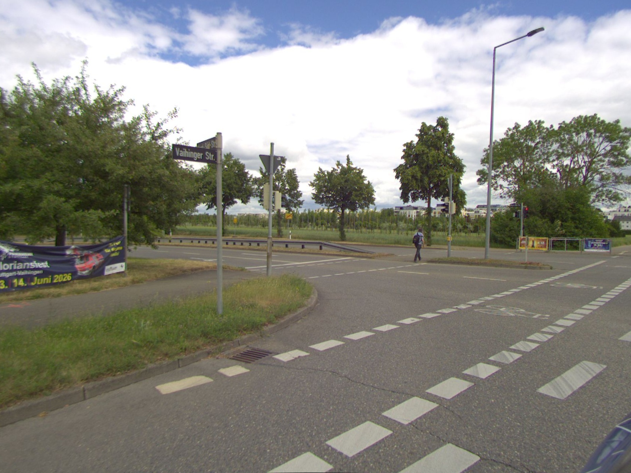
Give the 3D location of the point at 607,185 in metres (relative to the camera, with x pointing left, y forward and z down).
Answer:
(-31.50, 42.24, -5.28)

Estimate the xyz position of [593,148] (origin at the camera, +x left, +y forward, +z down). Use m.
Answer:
(-25.89, 36.46, -7.85)

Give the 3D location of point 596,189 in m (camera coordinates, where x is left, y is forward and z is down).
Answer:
(-29.81, 41.56, -4.82)

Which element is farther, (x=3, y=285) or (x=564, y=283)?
(x=564, y=283)

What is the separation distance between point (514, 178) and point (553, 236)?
2023 centimetres

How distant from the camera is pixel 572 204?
3357 centimetres

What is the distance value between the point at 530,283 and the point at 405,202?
25855 mm

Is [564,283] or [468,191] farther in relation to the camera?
[468,191]

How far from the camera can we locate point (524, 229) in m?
34.7

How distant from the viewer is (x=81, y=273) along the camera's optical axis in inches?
363

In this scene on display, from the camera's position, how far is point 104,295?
27.3 feet

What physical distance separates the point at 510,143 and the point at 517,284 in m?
32.5

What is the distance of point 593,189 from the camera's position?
131 feet

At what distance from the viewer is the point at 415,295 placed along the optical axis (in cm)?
979

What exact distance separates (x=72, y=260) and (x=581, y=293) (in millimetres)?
12316

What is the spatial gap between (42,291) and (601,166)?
46.2m

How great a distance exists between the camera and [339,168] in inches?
1664

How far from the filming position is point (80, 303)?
719 centimetres

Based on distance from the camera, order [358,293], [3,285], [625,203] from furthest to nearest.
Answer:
[625,203]
[358,293]
[3,285]

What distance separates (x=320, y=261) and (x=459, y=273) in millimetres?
8623

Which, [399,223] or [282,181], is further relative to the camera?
[399,223]

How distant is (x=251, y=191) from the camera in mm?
54375

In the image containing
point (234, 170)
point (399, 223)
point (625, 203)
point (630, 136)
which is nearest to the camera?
point (630, 136)
